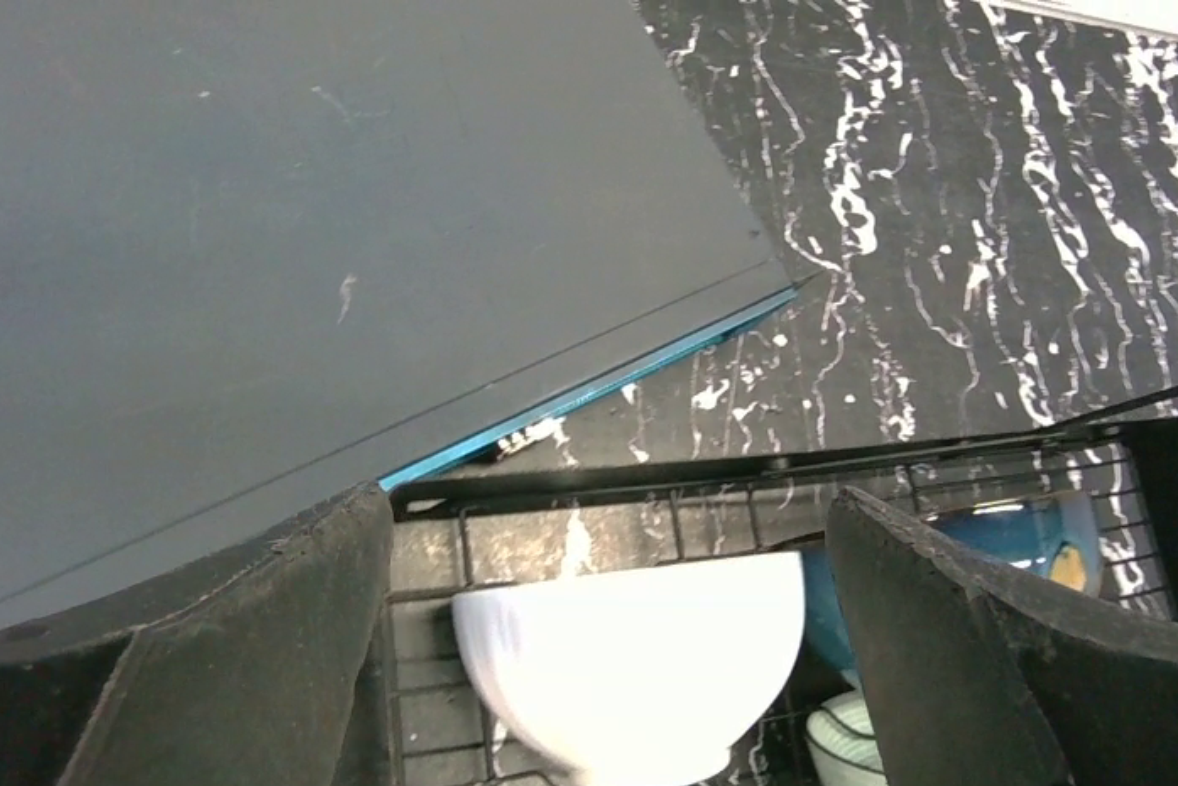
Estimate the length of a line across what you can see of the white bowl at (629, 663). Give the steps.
True span ≈ 9.6 cm
Edges: (485, 702), (793, 660)
Span in the image = √((793 - 485)² + (702 - 660)²) = 311 px
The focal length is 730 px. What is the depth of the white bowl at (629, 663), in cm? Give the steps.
Distance from the camera = focal length · true span / span in the image = 730 · 9.6 / 311 = 22.5 cm
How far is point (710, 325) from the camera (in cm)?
32.3
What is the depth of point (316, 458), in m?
0.260
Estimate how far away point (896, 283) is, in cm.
41.7
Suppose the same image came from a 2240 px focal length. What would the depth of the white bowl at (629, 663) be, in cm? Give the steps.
Distance from the camera = focal length · true span / span in the image = 2240 · 9.6 / 311 = 69.1 cm
